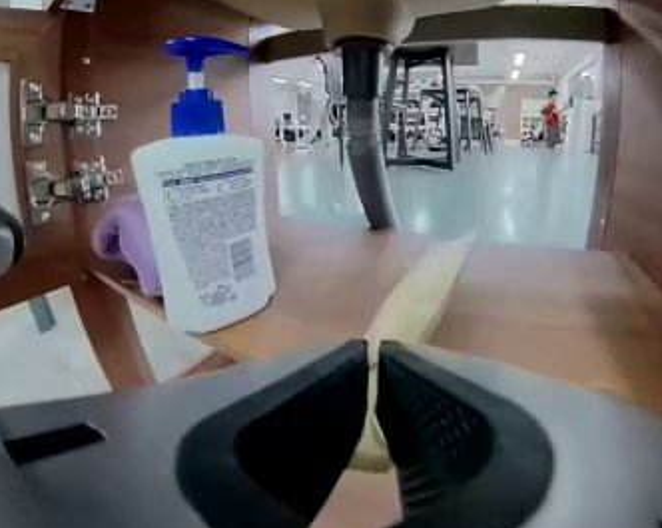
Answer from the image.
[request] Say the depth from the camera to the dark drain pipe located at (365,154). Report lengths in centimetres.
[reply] approx. 26.9 cm
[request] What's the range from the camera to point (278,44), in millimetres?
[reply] approx. 441 mm
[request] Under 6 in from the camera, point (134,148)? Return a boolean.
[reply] false
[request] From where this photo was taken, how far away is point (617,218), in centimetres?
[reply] approx. 24.6 cm
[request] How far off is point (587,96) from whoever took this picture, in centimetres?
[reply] approx. 371.0 cm
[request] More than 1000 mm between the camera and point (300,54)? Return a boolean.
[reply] false
